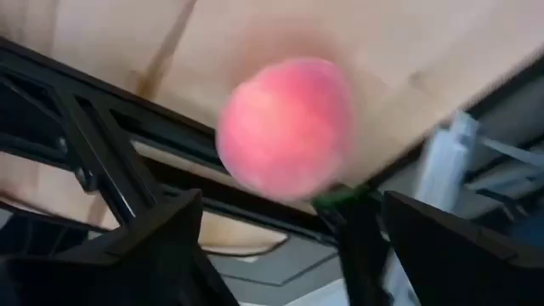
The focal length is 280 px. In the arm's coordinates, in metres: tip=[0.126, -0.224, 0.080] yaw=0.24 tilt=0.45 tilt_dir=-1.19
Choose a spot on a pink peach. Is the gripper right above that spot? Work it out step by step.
Pink peach: pixel (285, 127)
Where the gripper would land: (289, 142)
Offset right in the picture ≈ -0.002 m
Offset up in the picture ≈ 0.006 m
Picture right, in the arm's axes = (cos(yaw), sin(yaw)) = (cos(0.24), sin(0.24)) = (0.971, 0.238)
Picture up, in the arm's axes = (-sin(yaw), cos(yaw)) = (-0.238, 0.971)
Move = offset right * picture right + offset up * picture up = -0.002 * (0.971, 0.238) + 0.006 * (-0.238, 0.971) = (-0.003, 0.005) m
Target = tip + move = (0.126, -0.224) + (-0.003, 0.005) = (0.123, -0.219) m
Distance to move = sqrt((-0.003)^2 + 0.005^2) = 0.006 m
Lined up (within 0.02 m)? 0.006 < 0.02, so yes
